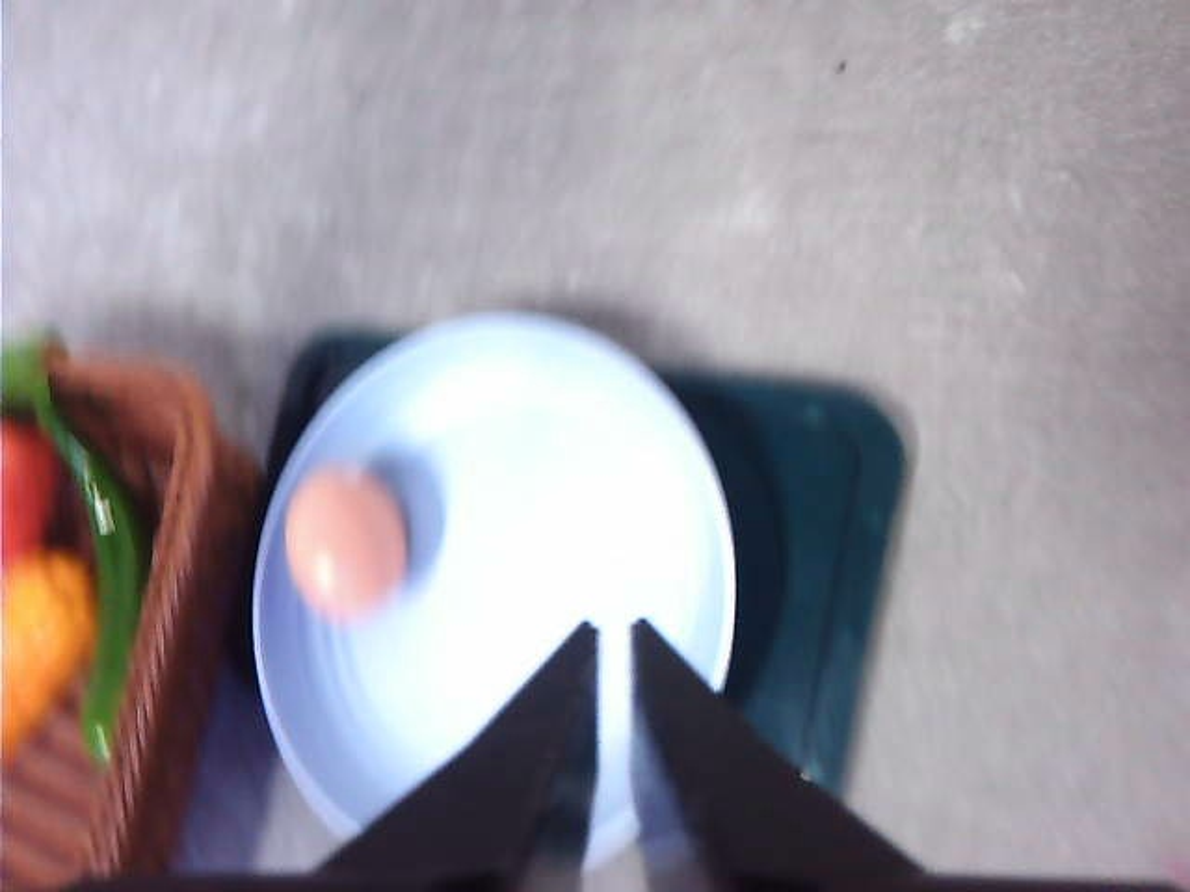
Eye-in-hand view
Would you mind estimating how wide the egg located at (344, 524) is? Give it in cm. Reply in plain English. The width of the egg located at (344, 524) is 4.2cm.
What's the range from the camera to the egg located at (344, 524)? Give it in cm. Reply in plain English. The camera sees the egg located at (344, 524) at a depth of 30.2cm.
